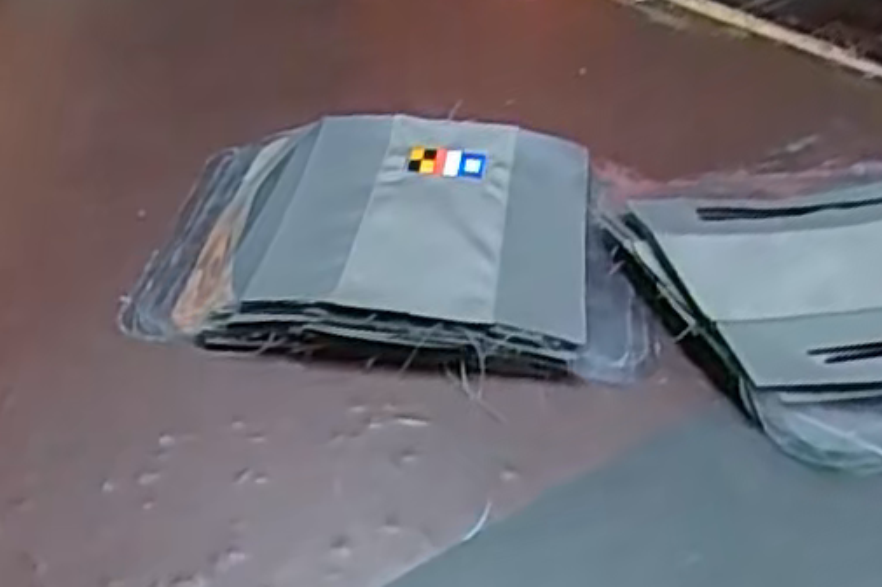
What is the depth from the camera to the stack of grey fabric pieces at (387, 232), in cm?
65.2
